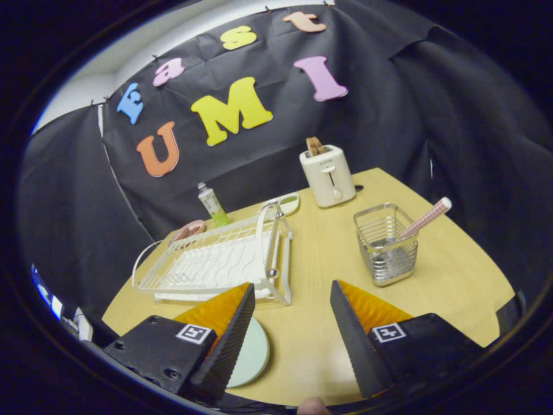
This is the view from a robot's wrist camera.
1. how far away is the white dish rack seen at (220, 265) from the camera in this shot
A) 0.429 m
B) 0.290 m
A
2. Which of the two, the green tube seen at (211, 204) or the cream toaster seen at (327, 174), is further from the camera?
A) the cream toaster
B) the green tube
B
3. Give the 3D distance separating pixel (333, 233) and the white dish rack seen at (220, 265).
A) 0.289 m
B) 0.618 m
A
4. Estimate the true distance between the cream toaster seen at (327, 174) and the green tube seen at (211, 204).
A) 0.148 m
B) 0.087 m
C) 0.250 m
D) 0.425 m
D
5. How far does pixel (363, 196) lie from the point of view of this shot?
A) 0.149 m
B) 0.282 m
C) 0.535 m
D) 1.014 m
C
